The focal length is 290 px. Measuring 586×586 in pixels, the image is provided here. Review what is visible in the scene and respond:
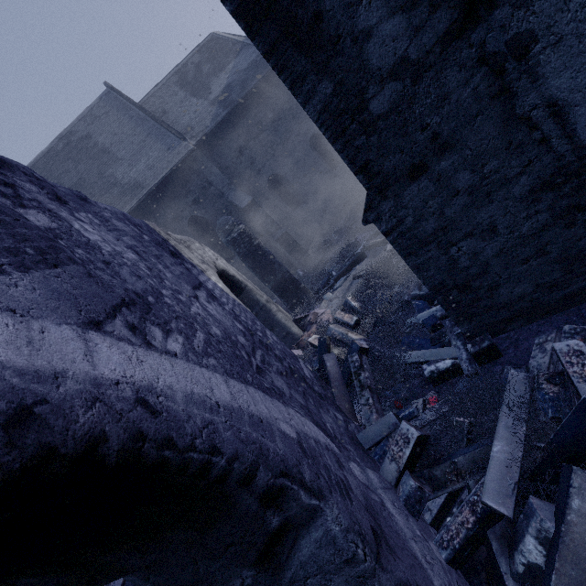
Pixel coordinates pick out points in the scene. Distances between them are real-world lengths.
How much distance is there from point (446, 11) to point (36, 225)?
3.16 metres

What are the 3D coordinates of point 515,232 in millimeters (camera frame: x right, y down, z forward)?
(2225, -608, 2924)

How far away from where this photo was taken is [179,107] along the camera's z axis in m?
14.2

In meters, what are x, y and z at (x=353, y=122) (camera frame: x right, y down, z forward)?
(0.57, -1.61, 2.75)

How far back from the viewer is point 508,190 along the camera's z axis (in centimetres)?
276

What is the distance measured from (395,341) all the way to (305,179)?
11.6 meters

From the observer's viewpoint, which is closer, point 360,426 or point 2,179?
point 2,179

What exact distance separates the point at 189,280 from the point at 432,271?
2734 mm

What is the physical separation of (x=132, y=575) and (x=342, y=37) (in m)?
3.79

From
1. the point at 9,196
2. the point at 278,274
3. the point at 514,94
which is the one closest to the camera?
the point at 9,196

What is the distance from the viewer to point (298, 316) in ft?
28.3

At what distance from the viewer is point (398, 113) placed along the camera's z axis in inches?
104

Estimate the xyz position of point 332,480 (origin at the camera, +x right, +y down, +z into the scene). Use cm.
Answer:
(24, 112, 175)

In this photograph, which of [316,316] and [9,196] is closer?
[9,196]

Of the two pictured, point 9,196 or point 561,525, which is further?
point 561,525

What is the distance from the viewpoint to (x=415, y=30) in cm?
233

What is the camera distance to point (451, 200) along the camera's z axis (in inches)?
115

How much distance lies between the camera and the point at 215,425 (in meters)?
1.29

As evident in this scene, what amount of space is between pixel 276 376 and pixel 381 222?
2007mm

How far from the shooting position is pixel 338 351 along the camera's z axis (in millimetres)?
5355

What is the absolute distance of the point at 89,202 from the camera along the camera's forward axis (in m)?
2.83

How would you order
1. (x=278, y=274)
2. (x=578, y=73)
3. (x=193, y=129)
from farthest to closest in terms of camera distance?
(x=193, y=129), (x=278, y=274), (x=578, y=73)

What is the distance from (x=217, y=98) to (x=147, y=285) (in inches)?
582
